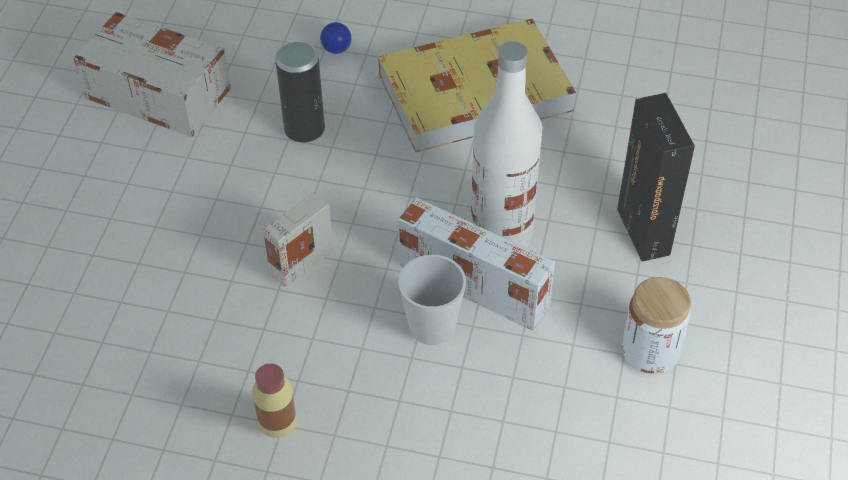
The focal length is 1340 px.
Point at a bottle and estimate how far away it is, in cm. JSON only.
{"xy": [507, 153], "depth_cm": 146.7}
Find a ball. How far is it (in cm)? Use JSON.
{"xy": [335, 38], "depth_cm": 180.0}
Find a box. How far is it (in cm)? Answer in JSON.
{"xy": [654, 176], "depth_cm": 149.6}
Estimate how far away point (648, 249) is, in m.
1.588
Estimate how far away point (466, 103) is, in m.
1.724
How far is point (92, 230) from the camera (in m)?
1.640
